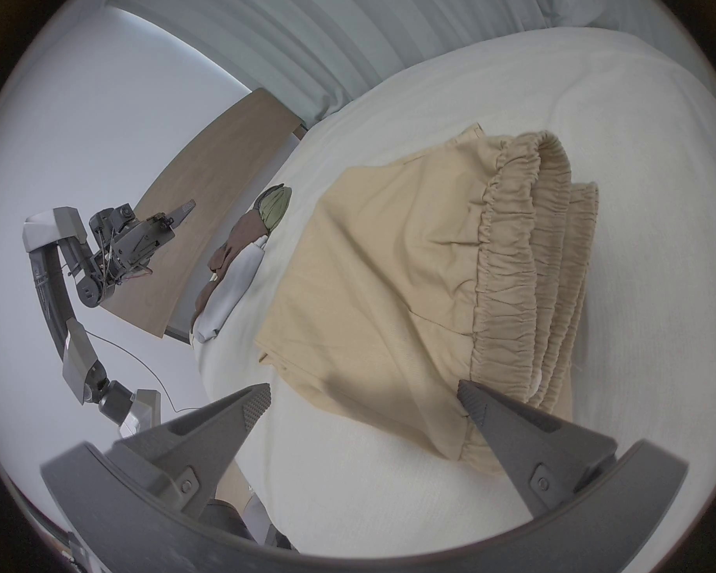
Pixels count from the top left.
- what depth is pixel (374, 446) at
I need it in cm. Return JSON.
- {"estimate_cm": 11.4}
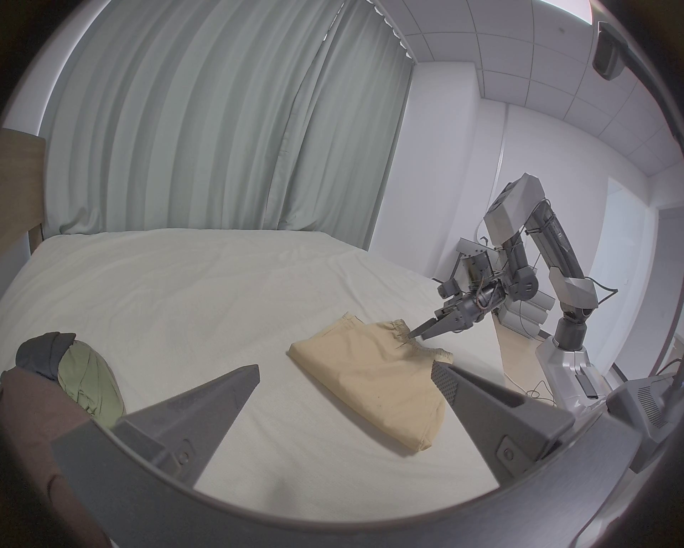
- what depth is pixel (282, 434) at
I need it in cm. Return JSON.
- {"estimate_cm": 18.0}
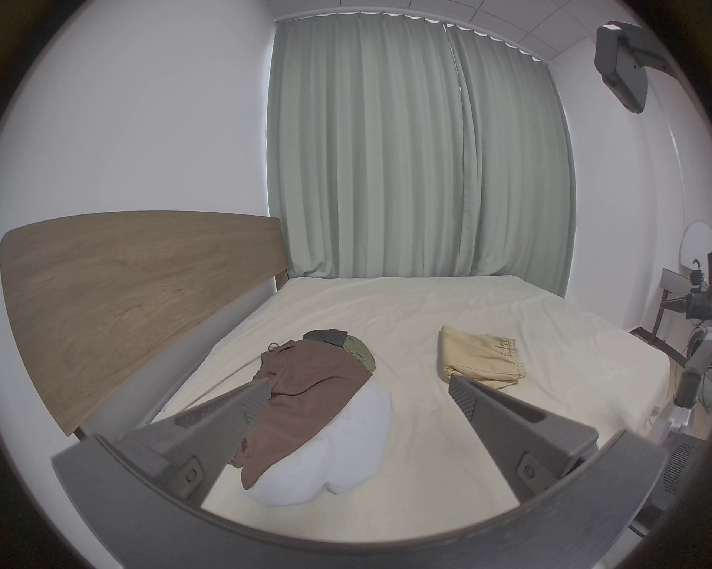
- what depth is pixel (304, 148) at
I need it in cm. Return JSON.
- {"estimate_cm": 116.3}
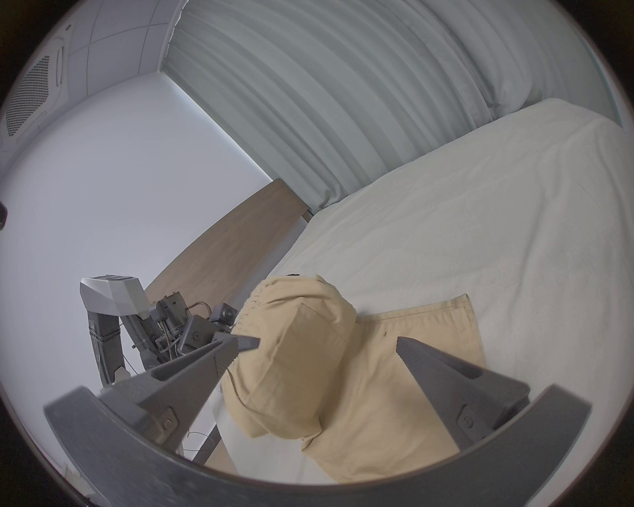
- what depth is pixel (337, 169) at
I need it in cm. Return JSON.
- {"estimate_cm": 117.0}
